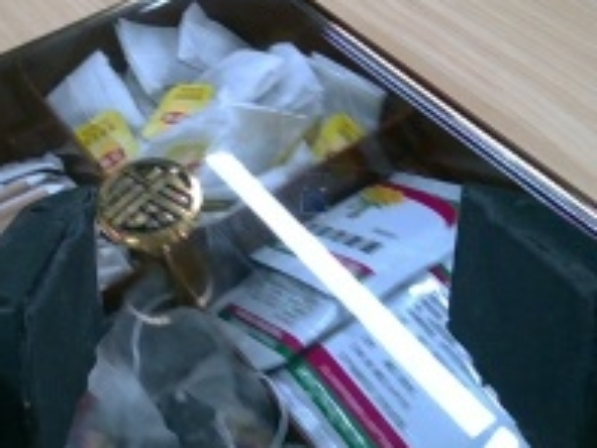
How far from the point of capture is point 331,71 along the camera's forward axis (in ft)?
0.96

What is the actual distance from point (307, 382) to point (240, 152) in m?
0.10

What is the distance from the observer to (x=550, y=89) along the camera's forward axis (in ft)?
1.20

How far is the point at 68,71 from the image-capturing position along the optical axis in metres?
0.29

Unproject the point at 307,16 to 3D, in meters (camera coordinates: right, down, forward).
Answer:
(0.004, -0.096, 0.303)

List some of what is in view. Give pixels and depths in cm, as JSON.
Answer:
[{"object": "round gold knob", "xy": [150, 198], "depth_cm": 20.2}]

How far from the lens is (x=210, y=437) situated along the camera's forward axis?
0.19 metres

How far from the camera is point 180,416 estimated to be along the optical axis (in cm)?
19.2

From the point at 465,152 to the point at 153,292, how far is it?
132 millimetres

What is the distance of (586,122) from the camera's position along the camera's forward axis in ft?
1.15

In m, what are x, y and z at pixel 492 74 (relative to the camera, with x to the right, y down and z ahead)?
(0.105, -0.083, 0.371)

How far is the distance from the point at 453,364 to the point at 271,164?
0.11 m

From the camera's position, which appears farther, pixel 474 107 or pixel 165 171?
pixel 474 107

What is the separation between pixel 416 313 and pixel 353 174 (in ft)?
0.25

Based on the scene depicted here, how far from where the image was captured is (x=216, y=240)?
24.1 cm

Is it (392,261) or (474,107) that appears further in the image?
(474,107)

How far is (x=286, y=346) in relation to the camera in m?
0.21

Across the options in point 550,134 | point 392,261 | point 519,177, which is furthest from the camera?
point 550,134
